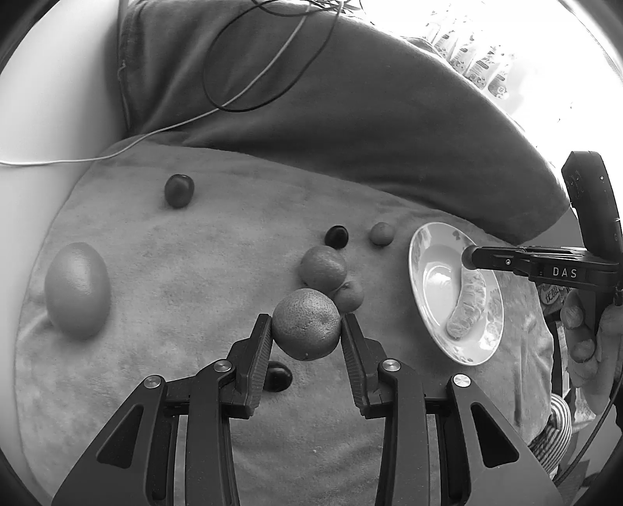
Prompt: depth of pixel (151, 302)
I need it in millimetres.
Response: 163

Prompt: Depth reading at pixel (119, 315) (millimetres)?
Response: 148

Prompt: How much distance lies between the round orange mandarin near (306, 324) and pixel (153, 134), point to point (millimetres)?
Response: 316

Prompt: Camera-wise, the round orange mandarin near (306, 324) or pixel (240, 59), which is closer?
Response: round orange mandarin near (306, 324)

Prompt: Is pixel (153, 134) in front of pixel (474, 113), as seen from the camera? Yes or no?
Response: No.

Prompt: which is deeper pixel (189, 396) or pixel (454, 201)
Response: pixel (454, 201)

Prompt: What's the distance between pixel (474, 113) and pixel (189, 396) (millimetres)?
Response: 364

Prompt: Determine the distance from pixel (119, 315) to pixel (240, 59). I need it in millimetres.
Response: 280

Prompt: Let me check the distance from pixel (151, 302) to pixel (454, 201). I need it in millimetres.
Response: 432

